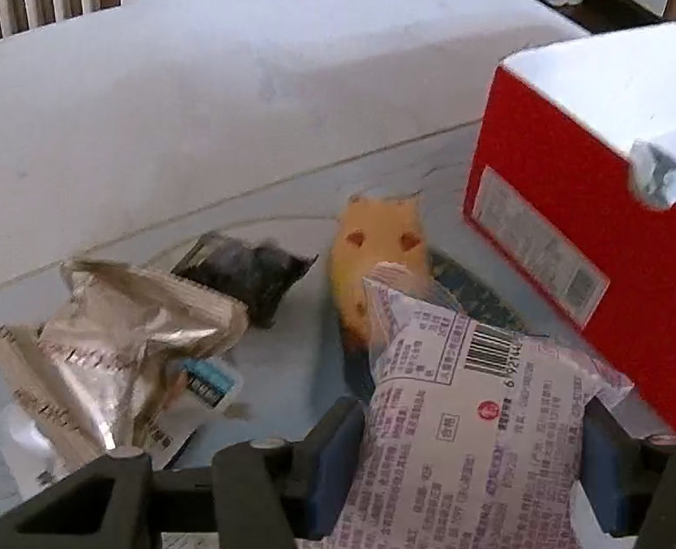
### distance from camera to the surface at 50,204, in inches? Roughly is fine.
~16 in

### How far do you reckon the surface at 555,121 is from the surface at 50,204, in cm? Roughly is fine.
~31 cm

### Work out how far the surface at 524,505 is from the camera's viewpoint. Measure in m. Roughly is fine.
~0.13 m

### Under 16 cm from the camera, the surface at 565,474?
Yes

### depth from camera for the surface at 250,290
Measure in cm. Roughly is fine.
~31 cm

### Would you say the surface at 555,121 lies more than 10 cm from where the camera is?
Yes

